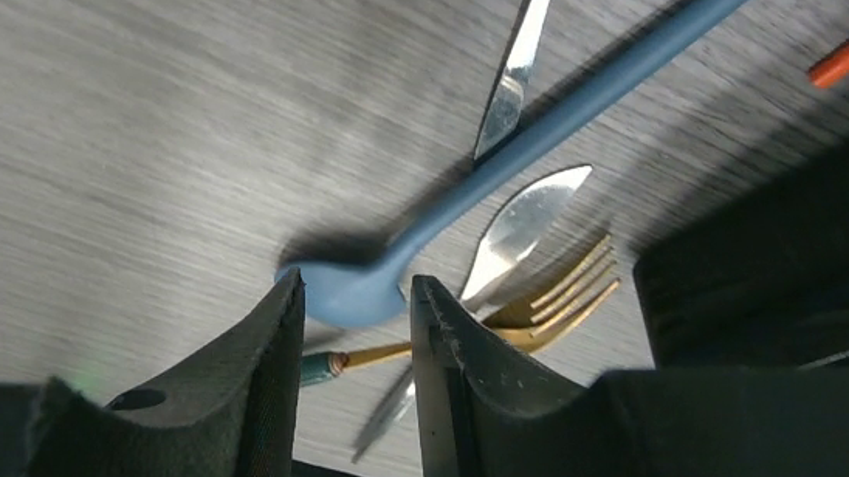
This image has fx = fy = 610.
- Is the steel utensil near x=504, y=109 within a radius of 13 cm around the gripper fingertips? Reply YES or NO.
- YES.
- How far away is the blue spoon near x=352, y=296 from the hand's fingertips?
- 3.9 cm.
